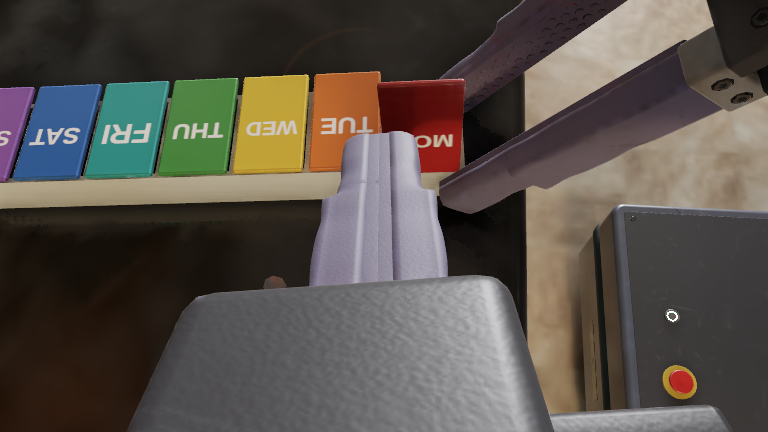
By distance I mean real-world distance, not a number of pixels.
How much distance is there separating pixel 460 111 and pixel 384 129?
0.026 meters

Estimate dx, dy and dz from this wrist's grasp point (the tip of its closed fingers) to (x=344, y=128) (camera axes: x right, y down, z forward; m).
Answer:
(-0.015, -0.016, 0.046)

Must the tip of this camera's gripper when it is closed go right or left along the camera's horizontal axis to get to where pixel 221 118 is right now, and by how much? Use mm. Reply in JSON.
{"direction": "left", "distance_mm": 65}

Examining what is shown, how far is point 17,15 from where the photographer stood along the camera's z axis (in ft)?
0.949

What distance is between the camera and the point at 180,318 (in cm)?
5.0

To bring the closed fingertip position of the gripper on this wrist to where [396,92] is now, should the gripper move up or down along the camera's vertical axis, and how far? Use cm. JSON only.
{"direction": "up", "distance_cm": 2.1}

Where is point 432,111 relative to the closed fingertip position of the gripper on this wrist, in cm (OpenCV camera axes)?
(1.7, -1.6, 1.0)

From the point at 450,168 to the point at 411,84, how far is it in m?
0.044

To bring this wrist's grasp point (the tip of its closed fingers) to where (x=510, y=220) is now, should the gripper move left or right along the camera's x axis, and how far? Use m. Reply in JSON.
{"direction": "right", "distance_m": 0.052}

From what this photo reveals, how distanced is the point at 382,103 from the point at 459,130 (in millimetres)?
29

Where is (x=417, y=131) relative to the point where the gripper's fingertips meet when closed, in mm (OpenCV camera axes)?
(12, -11, 18)

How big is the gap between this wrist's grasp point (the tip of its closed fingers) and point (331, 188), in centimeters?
5.9

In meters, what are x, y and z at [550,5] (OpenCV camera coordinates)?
(0.057, -0.072, 0.185)

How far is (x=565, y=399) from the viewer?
1.044m

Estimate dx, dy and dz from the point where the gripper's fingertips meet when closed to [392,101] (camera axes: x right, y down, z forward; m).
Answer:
(0.003, -0.019, 0.006)

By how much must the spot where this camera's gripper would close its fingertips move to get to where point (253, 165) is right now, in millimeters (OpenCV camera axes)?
(-50, -2, 43)

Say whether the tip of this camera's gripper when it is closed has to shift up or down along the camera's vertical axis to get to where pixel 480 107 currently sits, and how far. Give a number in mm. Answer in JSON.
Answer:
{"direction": "up", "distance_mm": 31}

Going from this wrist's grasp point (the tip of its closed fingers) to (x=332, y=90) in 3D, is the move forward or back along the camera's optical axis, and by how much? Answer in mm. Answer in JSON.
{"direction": "forward", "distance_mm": 54}

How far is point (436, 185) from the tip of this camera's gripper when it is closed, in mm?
57

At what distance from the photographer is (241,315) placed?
0.159 ft
